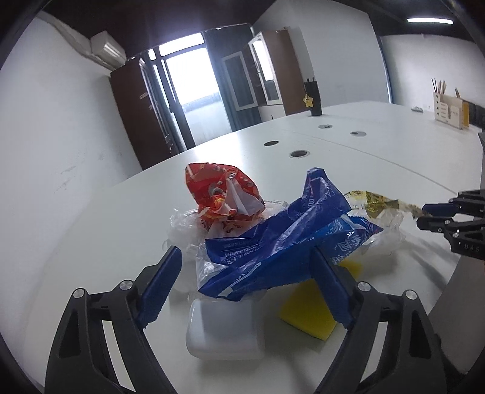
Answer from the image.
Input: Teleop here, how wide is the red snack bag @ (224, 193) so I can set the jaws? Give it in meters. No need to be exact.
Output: Best guess: 0.07 meters.
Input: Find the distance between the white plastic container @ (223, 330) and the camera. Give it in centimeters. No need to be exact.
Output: The white plastic container @ (223, 330) sits about 12 centimeters away.
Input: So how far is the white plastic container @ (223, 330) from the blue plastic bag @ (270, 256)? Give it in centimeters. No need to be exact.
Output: 8 centimeters or so.
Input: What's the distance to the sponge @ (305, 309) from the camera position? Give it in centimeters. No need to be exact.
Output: Depth: 15 centimeters.
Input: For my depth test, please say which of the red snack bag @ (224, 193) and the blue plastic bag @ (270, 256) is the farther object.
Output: I think the red snack bag.
